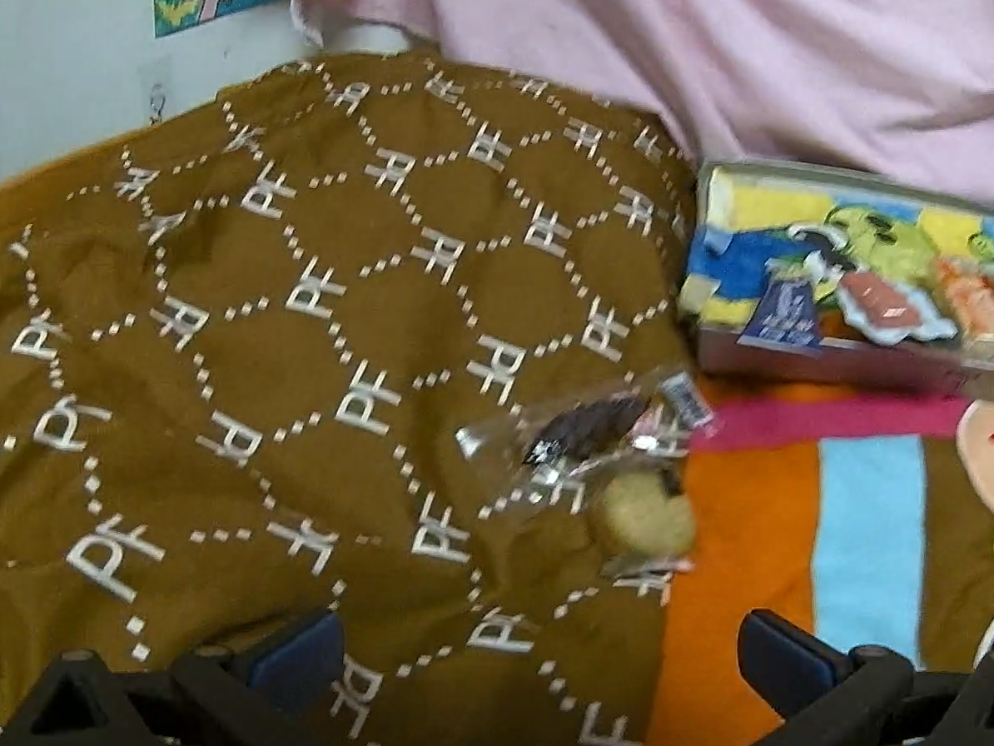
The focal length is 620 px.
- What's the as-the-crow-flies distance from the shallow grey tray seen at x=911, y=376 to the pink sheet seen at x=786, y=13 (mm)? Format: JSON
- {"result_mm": 363}
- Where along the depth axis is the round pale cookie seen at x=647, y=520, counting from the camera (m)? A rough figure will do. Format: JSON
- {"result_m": 0.28}
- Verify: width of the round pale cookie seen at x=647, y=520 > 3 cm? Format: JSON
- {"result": true}
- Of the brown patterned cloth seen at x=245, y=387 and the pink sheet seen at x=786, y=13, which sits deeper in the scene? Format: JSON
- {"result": "pink sheet"}
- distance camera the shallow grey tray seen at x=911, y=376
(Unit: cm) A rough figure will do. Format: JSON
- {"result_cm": 32}
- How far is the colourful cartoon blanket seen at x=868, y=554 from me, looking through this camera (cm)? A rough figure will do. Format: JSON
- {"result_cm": 28}
